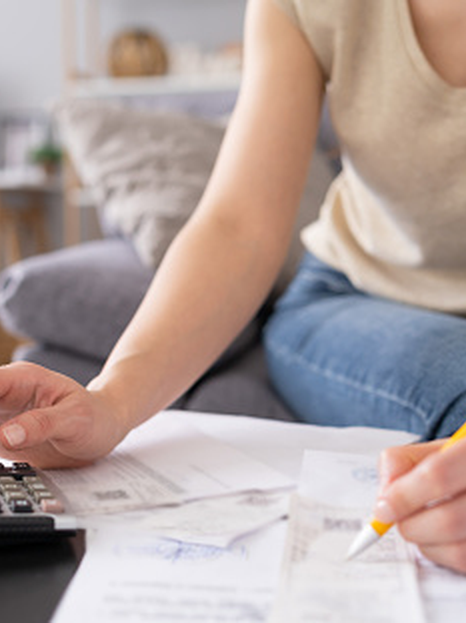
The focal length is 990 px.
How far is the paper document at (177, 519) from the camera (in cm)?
51.5
